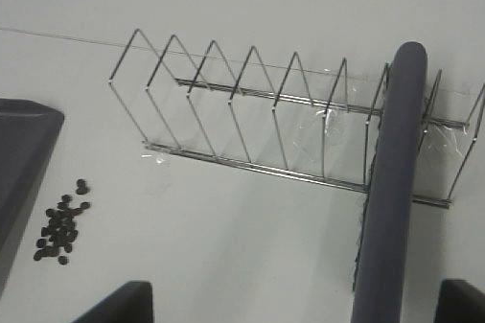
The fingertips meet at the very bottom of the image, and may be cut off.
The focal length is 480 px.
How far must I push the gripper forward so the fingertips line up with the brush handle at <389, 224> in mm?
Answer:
Approximately 171 millimetres.
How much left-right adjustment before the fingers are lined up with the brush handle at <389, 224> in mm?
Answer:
Something like 64 millimetres to the right.
